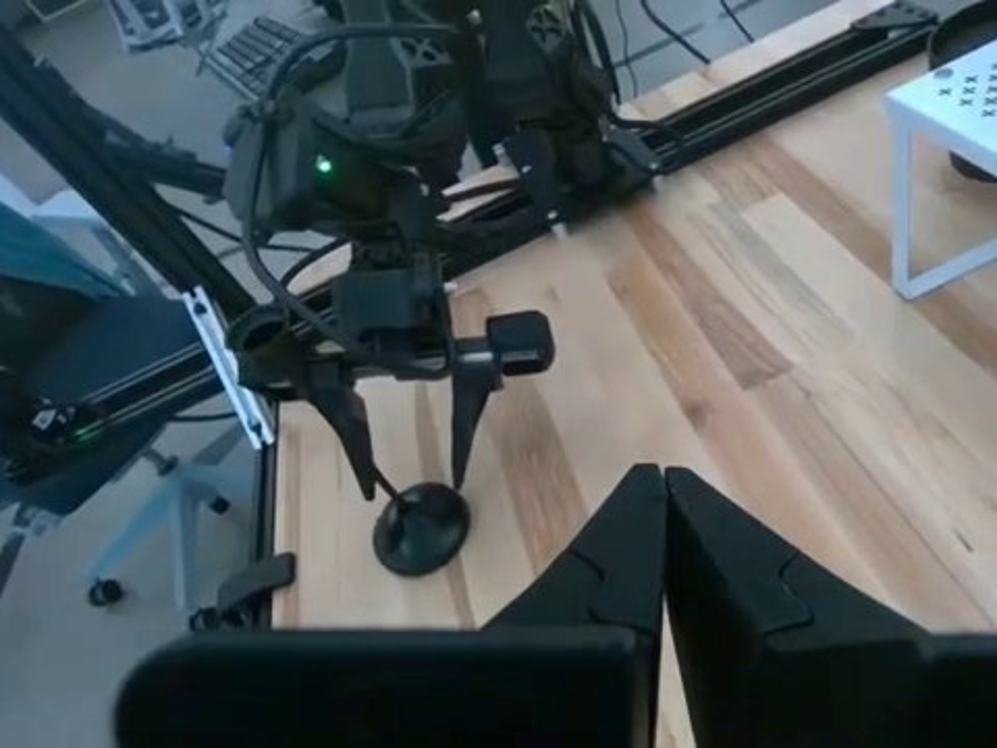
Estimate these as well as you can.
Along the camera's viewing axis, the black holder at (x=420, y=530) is 18 inches out.
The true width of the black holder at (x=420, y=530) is 3 inches.
